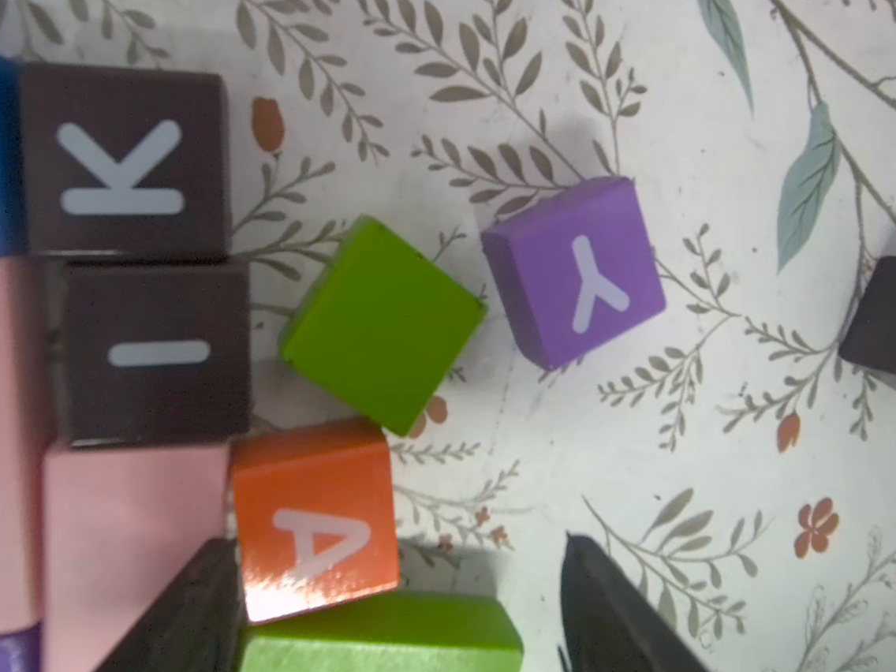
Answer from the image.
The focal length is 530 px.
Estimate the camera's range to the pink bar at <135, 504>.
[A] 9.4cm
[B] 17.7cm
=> [A] 9.4cm
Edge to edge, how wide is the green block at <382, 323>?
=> 3.1cm
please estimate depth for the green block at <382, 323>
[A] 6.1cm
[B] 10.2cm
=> [B] 10.2cm
